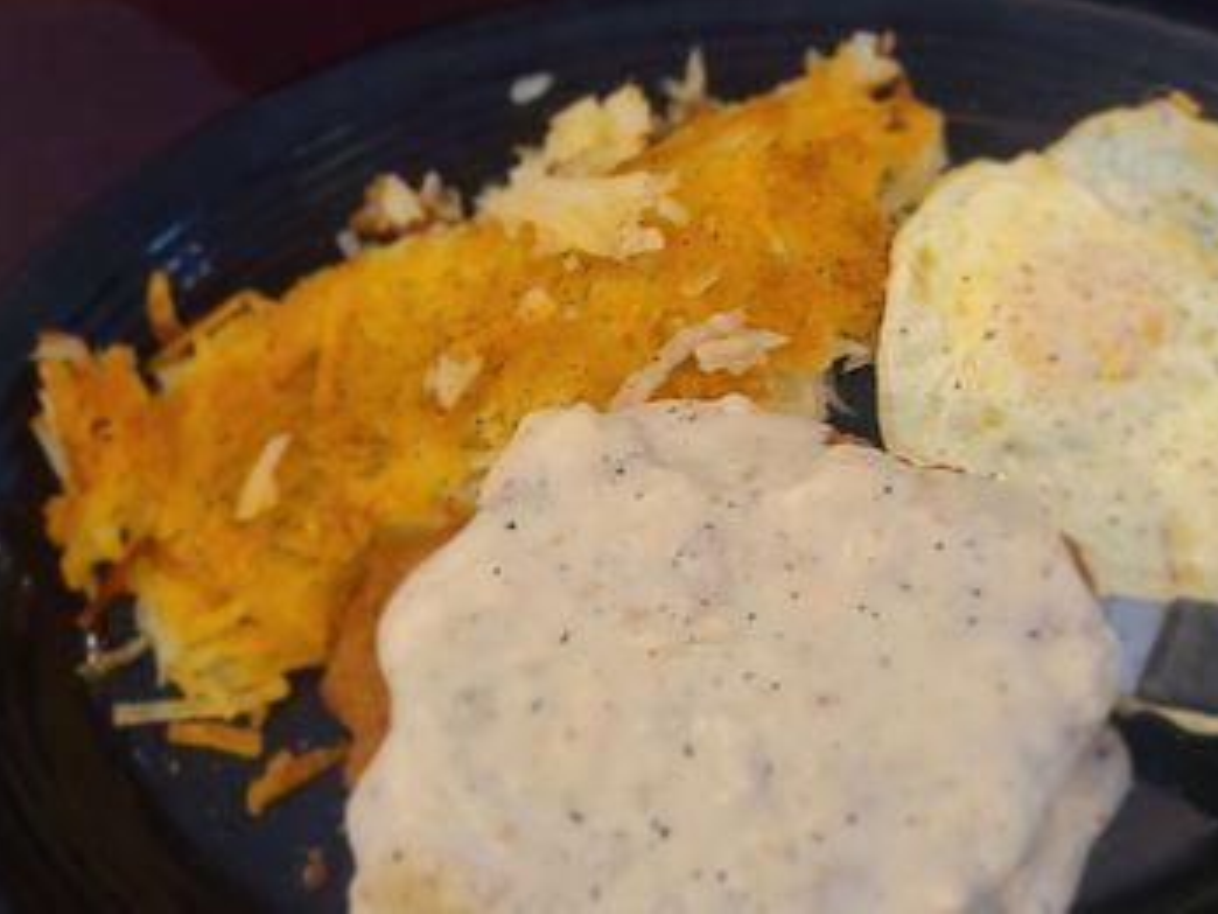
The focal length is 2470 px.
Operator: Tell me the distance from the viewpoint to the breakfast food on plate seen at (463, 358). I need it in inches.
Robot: 17.8 in
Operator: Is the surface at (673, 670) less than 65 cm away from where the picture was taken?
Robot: yes
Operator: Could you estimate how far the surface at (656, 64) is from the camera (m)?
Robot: 0.540 m
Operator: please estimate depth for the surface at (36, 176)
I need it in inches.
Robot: 22.6 in
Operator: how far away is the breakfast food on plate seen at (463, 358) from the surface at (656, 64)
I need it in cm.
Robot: 11.5 cm
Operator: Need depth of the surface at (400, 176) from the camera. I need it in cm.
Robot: 53.1 cm
